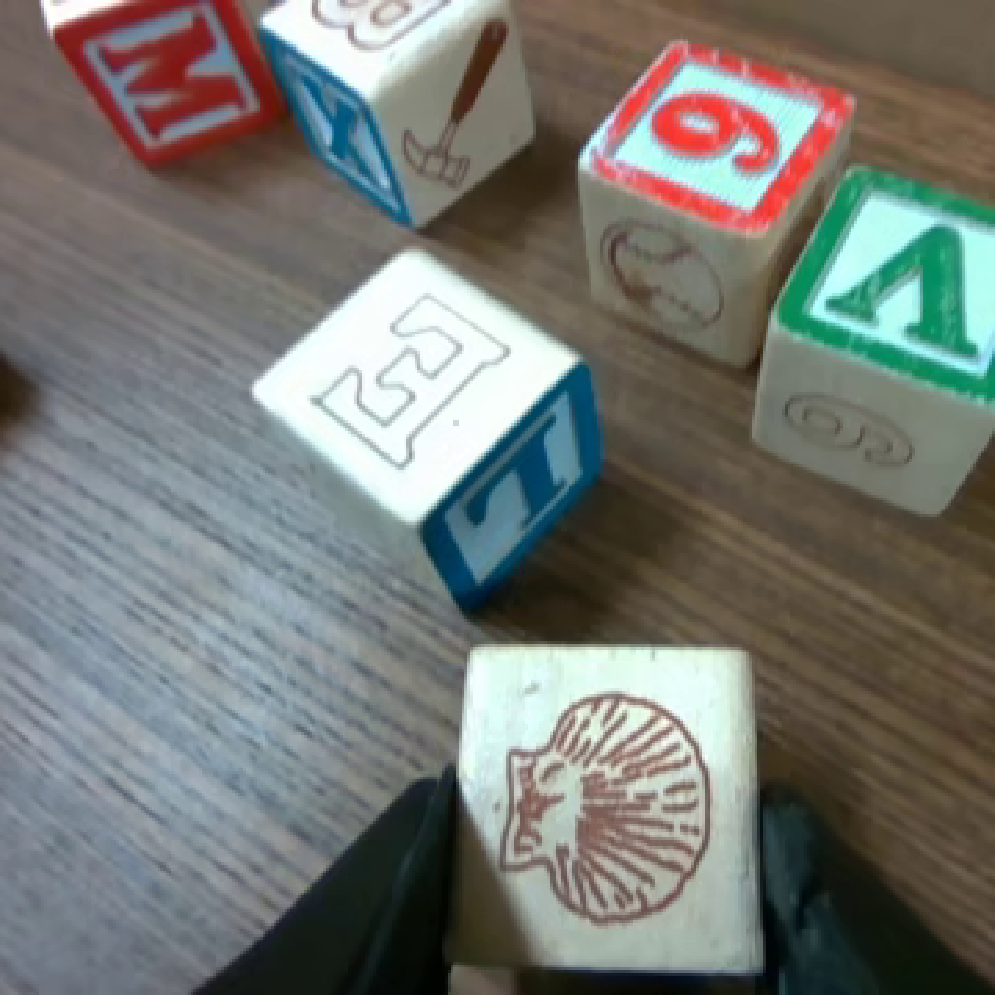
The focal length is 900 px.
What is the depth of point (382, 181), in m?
0.155
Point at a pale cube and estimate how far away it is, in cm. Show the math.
Location: (603, 827)
Endpoints: (461, 804), (757, 813)
Span in pixels = sqrt((757 - 461)^2 + (813 - 804)^2) = 296 px
True span: about 2.9 cm
Depth = focal length * true span / span in pixels = 900 * 2.9 / 296 = 8.8 cm
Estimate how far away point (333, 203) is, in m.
0.167
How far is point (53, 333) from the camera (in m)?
0.157
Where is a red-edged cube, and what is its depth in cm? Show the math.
Location: (708, 167)
Endpoints: (639, 319), (757, 63)
Span in pixels = sqrt((757 - 639)^2 + (319 - 63)^2) = 282 px
True span: about 4.1 cm
Depth = focal length * true span / span in pixels = 900 * 4.1 / 282 = 13.1 cm
